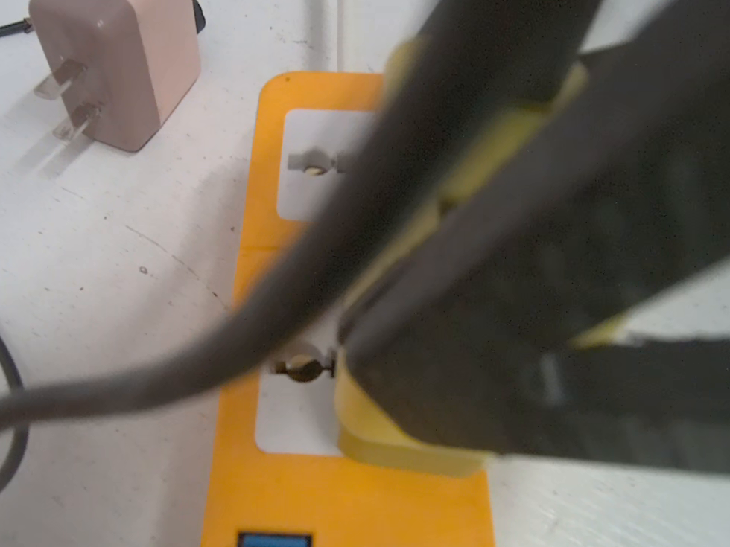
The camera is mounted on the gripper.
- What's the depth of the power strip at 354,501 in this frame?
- Around 86 millimeters.
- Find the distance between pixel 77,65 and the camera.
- Around 148 millimeters.
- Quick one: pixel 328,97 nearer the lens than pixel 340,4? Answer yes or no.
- Yes.
